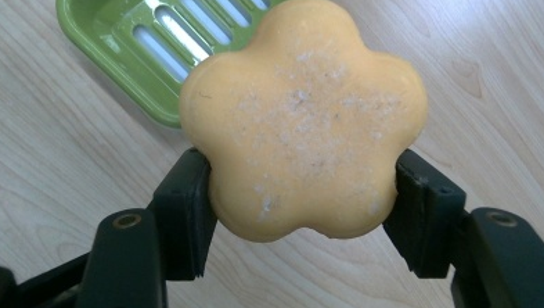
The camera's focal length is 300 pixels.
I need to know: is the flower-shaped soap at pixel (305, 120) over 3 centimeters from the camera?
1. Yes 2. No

1.

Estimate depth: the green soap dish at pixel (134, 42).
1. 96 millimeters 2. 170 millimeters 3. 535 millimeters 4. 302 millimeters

2.

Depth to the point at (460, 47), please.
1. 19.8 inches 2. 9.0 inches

2.

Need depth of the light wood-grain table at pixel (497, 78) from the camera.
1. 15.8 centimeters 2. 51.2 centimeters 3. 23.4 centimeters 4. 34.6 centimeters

3.

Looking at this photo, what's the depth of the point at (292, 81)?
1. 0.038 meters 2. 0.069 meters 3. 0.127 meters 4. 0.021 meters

2.

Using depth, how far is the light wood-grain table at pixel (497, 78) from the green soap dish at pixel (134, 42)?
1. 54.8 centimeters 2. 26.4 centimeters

2.

